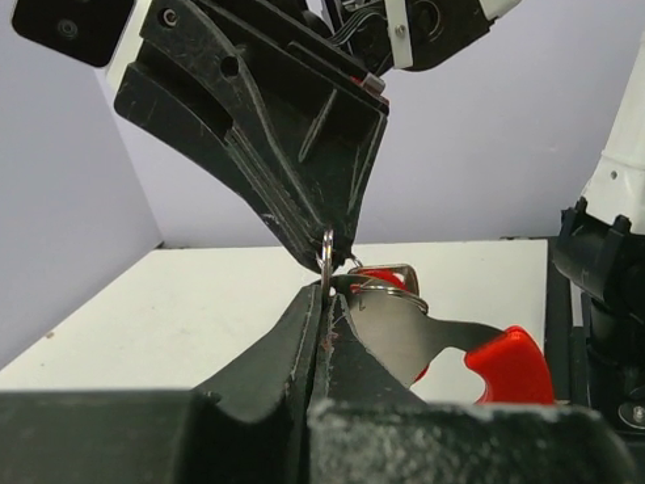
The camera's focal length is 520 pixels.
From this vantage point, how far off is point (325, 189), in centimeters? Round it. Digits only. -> 17
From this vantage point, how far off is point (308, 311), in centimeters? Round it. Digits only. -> 12
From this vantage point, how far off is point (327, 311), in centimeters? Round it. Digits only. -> 13
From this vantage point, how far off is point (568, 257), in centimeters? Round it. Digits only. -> 44
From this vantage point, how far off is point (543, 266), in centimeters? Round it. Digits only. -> 64
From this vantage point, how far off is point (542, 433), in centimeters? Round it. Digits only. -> 3
